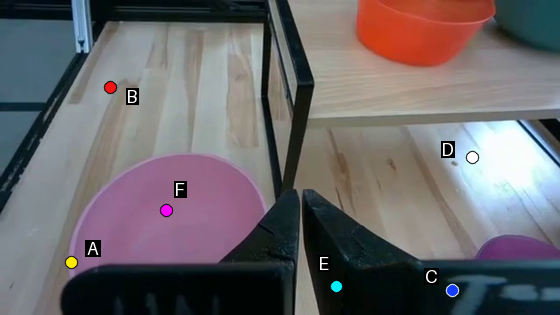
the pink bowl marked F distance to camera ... 11.4 in
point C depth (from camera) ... 1.4 in
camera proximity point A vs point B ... Point A
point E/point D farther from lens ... Point D
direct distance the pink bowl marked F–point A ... 3.8 in
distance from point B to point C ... 19.7 in
